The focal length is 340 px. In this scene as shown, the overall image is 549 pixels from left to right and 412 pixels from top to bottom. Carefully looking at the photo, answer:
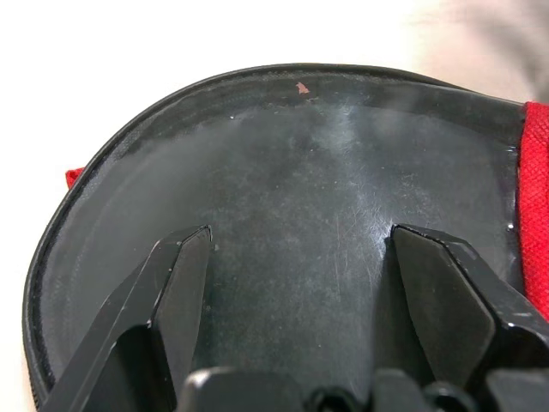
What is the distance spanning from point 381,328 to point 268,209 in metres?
0.051

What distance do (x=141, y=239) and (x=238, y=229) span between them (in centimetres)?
3.4

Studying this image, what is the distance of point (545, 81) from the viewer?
0.143 metres

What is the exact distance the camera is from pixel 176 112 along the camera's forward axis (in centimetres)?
13.7

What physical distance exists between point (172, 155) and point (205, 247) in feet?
0.156

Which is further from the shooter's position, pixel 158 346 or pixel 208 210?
pixel 208 210

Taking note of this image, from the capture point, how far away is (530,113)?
0.123 m

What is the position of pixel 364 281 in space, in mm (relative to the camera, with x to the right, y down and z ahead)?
(27, 22, 101)

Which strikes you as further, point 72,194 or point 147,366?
point 72,194

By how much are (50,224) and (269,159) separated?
0.079 metres

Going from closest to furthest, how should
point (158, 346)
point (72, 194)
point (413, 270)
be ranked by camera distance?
point (158, 346) → point (413, 270) → point (72, 194)

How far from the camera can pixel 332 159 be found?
0.124m

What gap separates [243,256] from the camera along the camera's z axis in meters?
0.106

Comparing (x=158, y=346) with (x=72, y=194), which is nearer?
(x=158, y=346)

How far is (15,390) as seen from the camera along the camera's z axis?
9.0cm

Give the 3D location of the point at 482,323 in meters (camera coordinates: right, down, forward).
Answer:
(0.039, 0.021, 0.062)

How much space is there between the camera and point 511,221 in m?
0.108

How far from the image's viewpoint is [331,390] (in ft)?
0.210

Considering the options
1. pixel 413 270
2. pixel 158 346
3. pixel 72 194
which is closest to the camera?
pixel 158 346

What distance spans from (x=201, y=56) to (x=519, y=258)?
0.163 metres

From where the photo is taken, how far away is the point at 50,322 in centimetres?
9.6

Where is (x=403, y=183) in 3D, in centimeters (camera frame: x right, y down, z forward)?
(4.6, -0.9, 11.8)
